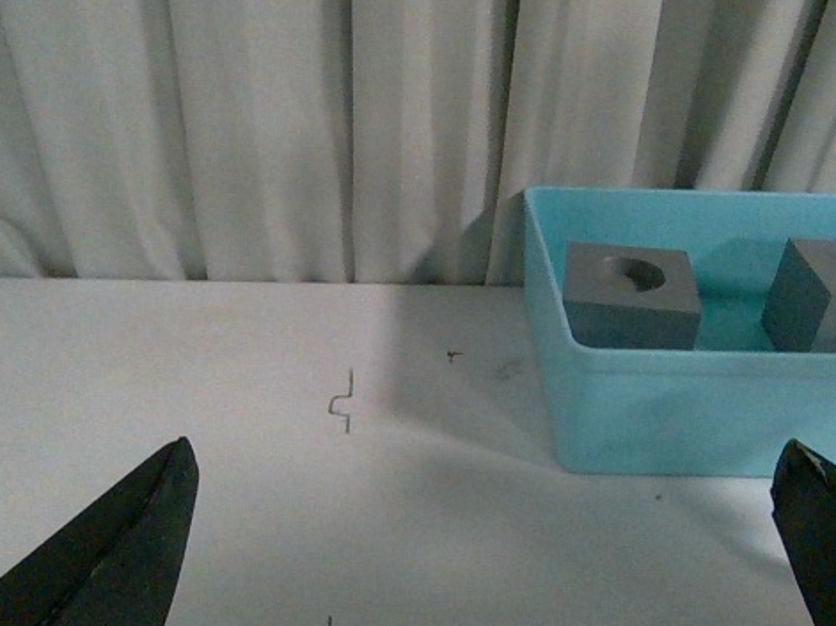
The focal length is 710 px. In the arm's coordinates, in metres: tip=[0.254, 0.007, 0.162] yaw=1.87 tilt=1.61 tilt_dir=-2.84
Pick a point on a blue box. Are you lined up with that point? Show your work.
Blue box: at (716, 408)
Spot straight below the gripper: below the picture
Gap right in the picture ≈ 0.182 m
Gap up in the picture ≈ 0.259 m
Picture right, in the arm's axes = (cos(yaw), sin(yaw)) = (cos(1.87), sin(1.87)) = (-0.295, 0.956)
Picture up, in the arm's axes = (-sin(yaw), cos(yaw)) = (-0.956, -0.295)
Move = gap right * picture right + gap up * picture up = 0.182 * (-0.295, 0.956) + 0.259 * (-0.956, -0.295) = (-0.301, 0.098) m
Target = tip + move = (0.254, 0.007) + (-0.301, 0.098) = (-0.047, 0.105) m
Length of the move = sqrt((-0.301)^2 + 0.098^2) = 0.317 m
Lined up (within 0.02 m)? 0.317 >= 0.02, so no
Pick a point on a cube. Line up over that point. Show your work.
Cube: at (629, 297)
Spot straight below the gripper: below the picture
Gap right in the picture ≈ 0.147 m
Gap up in the picture ≈ 0.337 m
Picture right, in the arm's axes = (cos(yaw), sin(yaw)) = (cos(1.87), sin(1.87)) = (-0.295, 0.956)
Picture up, in the arm's axes = (-sin(yaw), cos(yaw)) = (-0.956, -0.295)
Move = gap right * picture right + gap up * picture up = 0.147 * (-0.295, 0.956) + 0.337 * (-0.956, -0.295) = (-0.366, 0.041) m
Target = tip + move = (0.254, 0.007) + (-0.366, 0.041) = (-0.112, 0.048) m
Length of the move = sqrt((-0.366)^2 + 0.041^2) = 0.368 m
Already lined up (within 0.02 m)? 0.368 >= 0.02, so no
